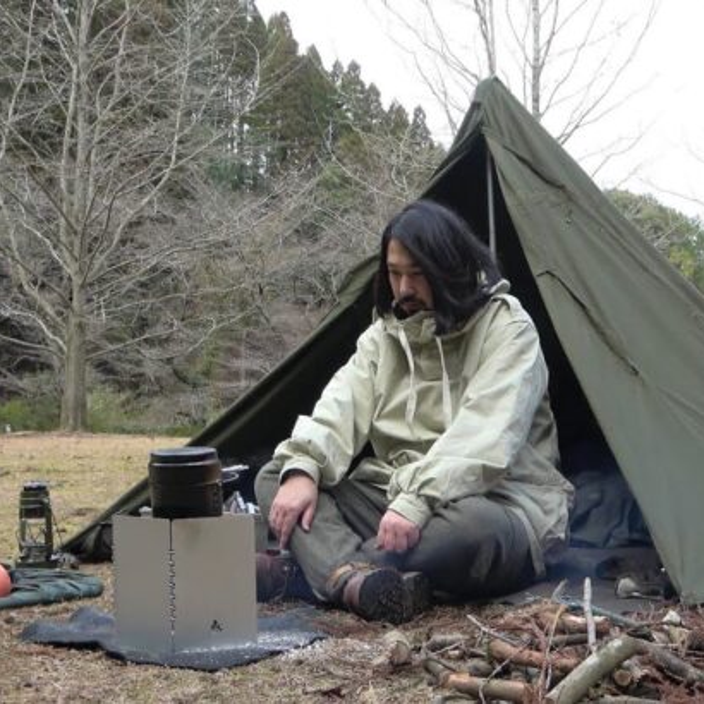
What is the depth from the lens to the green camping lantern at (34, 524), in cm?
335.2
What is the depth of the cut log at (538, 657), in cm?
195.5
